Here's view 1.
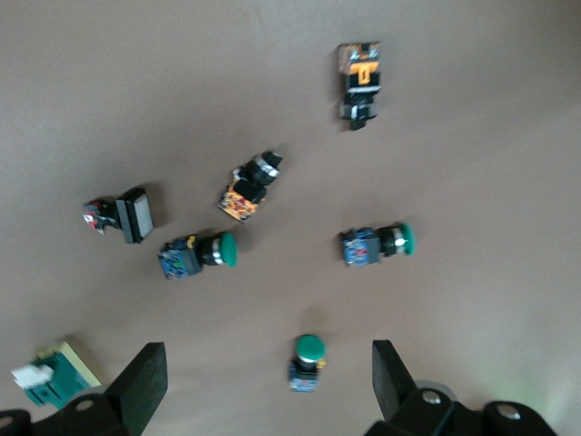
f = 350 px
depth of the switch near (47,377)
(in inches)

15.9

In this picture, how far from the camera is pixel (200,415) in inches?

20.4

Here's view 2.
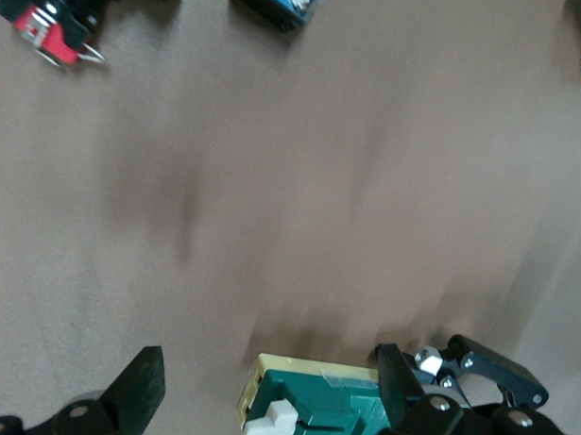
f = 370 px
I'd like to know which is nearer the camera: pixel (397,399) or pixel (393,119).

pixel (397,399)

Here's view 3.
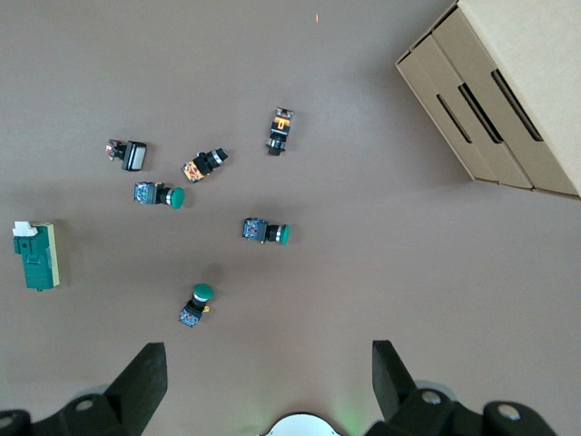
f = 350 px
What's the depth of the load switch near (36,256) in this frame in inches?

24.7

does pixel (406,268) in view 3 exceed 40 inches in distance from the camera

no

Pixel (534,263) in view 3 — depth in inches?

24.9

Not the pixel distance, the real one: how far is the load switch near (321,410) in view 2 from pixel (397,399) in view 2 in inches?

3.7

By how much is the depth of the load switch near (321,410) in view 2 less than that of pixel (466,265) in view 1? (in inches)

9.7

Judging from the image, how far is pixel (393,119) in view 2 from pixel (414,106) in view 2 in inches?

0.6

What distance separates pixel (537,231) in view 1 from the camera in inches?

17.1

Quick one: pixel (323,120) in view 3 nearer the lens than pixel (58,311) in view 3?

yes

